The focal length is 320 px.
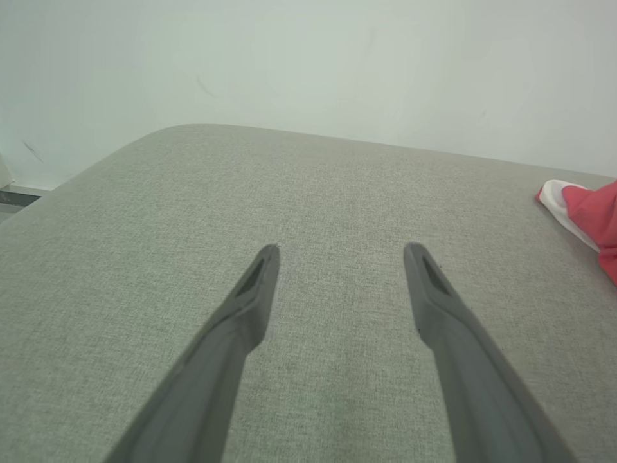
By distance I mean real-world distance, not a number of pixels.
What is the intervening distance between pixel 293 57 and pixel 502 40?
0.365m

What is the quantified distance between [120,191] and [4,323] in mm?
154

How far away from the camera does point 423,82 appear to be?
1.831ft

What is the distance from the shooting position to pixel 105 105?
68.3cm

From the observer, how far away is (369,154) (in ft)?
1.321

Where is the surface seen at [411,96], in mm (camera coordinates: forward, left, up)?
(574, -192, 254)

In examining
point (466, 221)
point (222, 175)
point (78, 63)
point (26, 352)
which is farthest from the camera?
point (78, 63)

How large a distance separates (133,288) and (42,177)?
0.812 meters

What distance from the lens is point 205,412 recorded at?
0.060 m

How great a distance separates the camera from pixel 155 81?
25.19 inches

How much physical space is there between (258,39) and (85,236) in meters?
0.472

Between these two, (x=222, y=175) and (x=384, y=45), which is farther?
(x=384, y=45)

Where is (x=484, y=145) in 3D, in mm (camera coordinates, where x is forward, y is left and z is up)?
(596, -351, 174)

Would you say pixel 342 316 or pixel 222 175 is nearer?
pixel 342 316

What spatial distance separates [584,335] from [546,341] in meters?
0.032

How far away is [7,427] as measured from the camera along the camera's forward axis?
0.519 ft

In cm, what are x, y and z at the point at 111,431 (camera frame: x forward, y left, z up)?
(15.6, 9.9, -10.1)

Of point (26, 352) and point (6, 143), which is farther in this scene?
point (6, 143)

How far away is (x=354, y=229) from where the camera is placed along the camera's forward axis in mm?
266

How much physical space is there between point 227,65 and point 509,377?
0.670 metres

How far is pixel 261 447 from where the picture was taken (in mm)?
152

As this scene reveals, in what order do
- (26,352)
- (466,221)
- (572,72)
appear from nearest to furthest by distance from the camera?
(26,352) → (466,221) → (572,72)

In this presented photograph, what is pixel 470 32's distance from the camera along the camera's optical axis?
50.6 centimetres
